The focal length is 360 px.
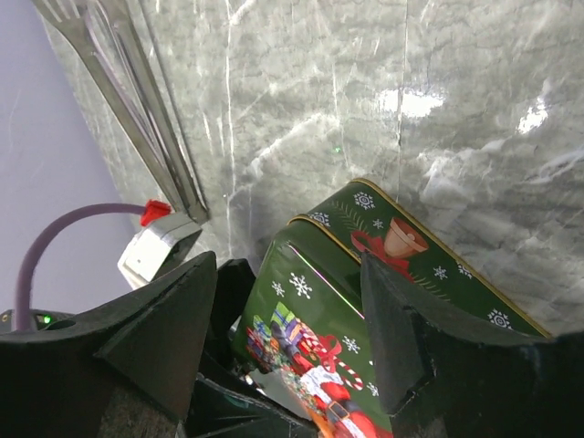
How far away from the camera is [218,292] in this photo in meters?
0.295

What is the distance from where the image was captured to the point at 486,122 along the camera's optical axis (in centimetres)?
13.4

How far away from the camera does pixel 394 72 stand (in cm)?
15.0

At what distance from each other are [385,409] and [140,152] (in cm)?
32.1

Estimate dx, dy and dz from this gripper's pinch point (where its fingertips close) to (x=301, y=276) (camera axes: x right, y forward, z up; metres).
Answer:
(0.006, 0.010, -0.008)

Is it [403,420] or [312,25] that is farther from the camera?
[312,25]

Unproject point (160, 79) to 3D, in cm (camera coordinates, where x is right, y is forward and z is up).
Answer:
(-11.6, 29.6, 11.4)

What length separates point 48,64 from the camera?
0.477 meters

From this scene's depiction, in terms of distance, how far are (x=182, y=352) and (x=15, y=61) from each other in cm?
53.3

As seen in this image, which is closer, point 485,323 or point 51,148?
point 485,323

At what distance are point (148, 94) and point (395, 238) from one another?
247mm

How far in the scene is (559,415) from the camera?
39 millimetres

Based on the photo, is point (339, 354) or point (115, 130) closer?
point (339, 354)

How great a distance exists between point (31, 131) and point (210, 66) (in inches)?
15.66

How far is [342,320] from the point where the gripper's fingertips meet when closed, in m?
0.036

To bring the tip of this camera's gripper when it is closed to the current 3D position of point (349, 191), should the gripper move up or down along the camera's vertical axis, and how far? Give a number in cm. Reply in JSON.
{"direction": "up", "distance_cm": 3.2}

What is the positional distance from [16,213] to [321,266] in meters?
0.549

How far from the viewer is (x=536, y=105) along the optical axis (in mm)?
120

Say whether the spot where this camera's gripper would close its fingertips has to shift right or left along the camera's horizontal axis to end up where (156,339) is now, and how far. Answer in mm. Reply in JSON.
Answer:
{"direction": "left", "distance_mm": 30}

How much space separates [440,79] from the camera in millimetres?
138

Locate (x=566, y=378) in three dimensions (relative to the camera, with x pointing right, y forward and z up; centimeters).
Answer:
(2.9, 3.8, -1.7)

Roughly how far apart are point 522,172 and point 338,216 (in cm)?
7.6

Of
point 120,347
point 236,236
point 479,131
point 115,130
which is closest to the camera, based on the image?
point 120,347

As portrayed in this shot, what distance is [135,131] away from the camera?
0.343 meters

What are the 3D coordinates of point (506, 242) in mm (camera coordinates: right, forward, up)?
(88, 151, -11)

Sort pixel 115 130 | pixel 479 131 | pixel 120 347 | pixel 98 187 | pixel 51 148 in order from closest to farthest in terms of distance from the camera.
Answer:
pixel 120 347, pixel 479 131, pixel 115 130, pixel 51 148, pixel 98 187

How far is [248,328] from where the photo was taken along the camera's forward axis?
0.218m
